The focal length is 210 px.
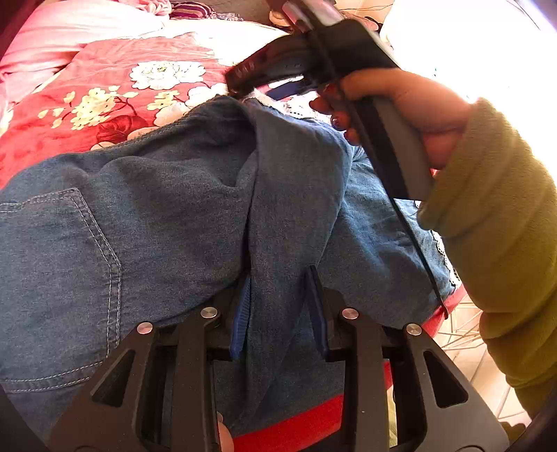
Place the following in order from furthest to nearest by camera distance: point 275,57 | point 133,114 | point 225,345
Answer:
point 133,114 → point 275,57 → point 225,345

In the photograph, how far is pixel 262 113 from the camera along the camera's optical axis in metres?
0.139

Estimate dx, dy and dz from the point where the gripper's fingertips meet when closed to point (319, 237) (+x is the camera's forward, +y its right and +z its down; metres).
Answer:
(-0.001, 0.026, -0.025)

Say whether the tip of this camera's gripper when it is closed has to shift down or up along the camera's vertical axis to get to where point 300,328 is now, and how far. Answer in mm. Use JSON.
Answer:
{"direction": "down", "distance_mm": 26}

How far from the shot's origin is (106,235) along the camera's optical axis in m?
0.085

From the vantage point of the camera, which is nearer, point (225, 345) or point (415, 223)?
point (225, 345)

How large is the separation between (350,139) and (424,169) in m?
0.062

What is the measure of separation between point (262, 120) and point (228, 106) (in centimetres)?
2.8

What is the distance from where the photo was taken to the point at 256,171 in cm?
12.0

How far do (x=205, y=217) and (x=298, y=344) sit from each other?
0.283 ft

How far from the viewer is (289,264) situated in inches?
4.53

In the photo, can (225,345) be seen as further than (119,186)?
No

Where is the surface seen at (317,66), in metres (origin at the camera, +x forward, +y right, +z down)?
(0.111, 0.026, -0.101)

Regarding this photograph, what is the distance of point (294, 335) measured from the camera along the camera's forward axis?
10.8cm

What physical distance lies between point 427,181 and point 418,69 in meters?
1.782

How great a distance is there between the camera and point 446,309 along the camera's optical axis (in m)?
0.163

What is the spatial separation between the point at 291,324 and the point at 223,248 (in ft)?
0.182

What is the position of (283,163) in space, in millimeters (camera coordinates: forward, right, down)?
(130, 4, -36)

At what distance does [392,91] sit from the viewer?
89 millimetres

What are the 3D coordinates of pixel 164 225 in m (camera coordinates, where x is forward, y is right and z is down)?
(0.099, -0.058, 0.002)

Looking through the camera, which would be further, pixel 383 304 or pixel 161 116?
pixel 161 116

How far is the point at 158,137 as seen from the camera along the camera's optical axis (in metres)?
0.121

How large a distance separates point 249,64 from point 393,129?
11.0 cm

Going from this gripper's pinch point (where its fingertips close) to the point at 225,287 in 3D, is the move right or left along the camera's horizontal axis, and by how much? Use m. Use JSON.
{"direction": "left", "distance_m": 0.026}

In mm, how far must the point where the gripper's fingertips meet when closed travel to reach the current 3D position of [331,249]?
39

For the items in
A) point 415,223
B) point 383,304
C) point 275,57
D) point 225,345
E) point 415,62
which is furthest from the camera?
point 415,62

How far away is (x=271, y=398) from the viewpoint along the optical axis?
8.7cm
